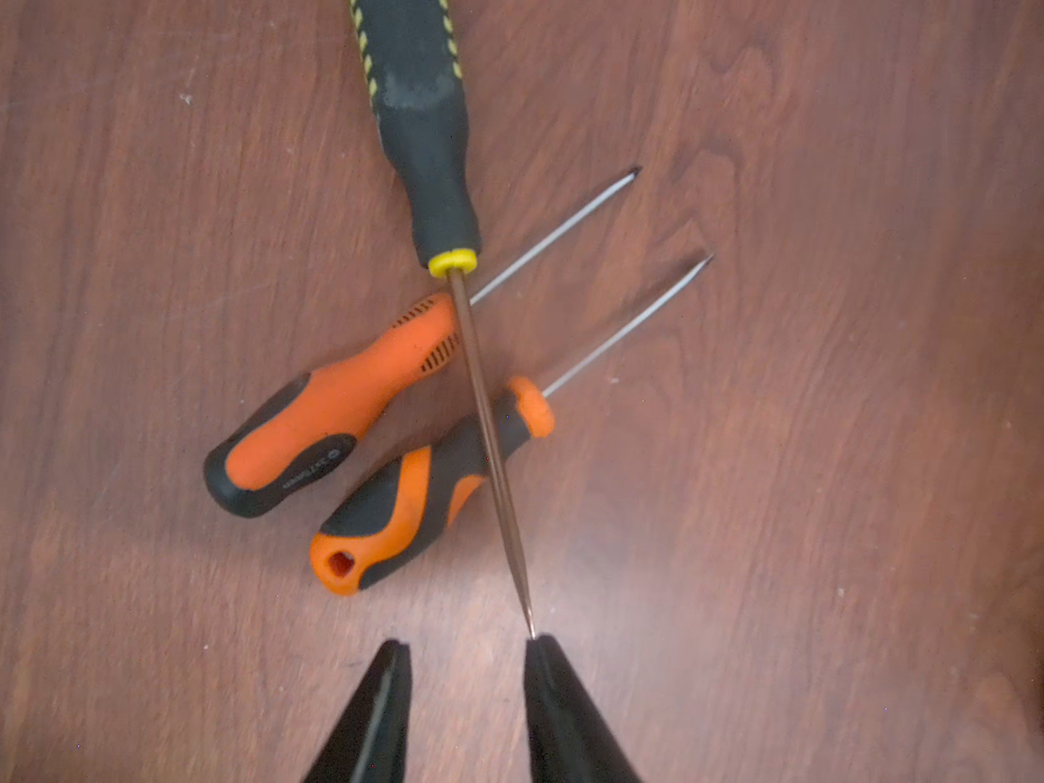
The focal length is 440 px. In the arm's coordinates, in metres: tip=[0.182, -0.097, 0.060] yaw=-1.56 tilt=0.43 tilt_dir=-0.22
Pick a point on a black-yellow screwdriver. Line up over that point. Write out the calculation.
Black-yellow screwdriver: pixel (430, 136)
Going straight down, the gripper lands at: (456, 555)
Gap right in the picture ≈ -0.009 m
Gap up in the picture ≈ 0.112 m
Picture right, in the arm's axes = (cos(yaw), sin(yaw)) = (cos(-1.56), sin(-1.56)) = (0.011, -1.000)
Picture up, in the arm's axes = (-sin(yaw), cos(yaw)) = (1.000, 0.011)
Move = gap right * picture right + gap up * picture up = -0.009 * (0.011, -1.000) + 0.112 * (1.000, 0.011) = (0.112, 0.010) m
Goal = tip + move = (0.182, -0.097) + (0.112, 0.010) = (0.294, -0.087) m
Length of the move = sqrt(0.112^2 + 0.010^2) = 0.112 m
Lined up to begin with (within 0.02 m)? 0.112 >= 0.02, so no
